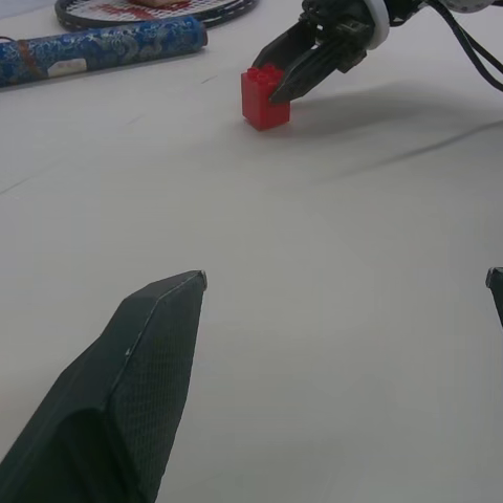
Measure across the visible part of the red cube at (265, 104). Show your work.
Real span: about 4.7 cm
Edges: (258, 69), (270, 128)
Span in the image = sqrt((270 - 258)^2 + (128 - 69)^2) = 60 px
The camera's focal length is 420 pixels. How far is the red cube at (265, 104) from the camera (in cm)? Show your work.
Depth = focal length * real span / span in the image = 420 * 4.7 / 60 = 32.9 cm
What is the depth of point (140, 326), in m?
0.068
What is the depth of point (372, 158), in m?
0.308
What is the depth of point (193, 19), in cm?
46.6
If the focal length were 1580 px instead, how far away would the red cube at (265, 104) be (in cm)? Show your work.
Depth = focal length * real span / span in the image = 1580 * 4.7 / 60 = 123.8 cm
